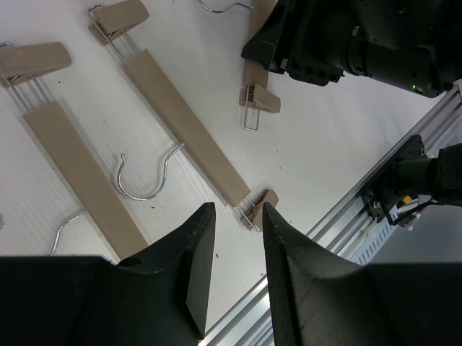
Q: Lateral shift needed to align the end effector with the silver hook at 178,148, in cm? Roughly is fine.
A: left by 6 centimeters
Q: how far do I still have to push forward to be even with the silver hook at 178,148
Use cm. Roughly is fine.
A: about 13 centimeters
